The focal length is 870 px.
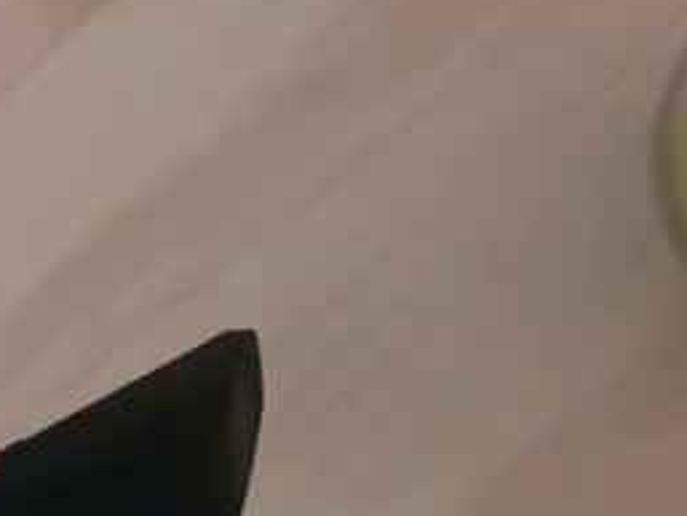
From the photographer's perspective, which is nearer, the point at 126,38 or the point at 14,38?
the point at 126,38

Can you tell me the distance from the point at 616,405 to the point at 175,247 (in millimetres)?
91

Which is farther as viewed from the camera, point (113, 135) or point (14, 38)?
point (14, 38)

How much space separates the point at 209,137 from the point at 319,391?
0.178 ft

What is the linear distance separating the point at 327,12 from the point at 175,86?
0.034 metres

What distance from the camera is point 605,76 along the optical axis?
165 millimetres

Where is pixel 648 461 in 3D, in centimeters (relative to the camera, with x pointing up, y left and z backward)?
(-3.9, -5.9, -16.2)

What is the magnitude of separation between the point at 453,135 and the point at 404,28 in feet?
0.077

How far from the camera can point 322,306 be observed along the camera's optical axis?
0.172 m

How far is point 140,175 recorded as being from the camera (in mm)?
177

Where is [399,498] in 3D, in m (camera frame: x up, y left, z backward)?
(-0.046, -0.011, -0.169)

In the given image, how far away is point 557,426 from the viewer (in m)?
0.165

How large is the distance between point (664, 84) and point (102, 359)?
122mm

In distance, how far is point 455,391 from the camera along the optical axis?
0.551 ft

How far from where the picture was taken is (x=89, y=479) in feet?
0.231

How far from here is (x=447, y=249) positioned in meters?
0.169

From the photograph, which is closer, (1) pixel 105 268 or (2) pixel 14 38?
(1) pixel 105 268

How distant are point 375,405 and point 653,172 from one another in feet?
0.232

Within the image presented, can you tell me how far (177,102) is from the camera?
0.177m

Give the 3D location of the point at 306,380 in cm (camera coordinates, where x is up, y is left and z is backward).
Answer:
(-2.4, 0.6, -17.2)

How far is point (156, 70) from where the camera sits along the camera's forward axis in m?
0.177
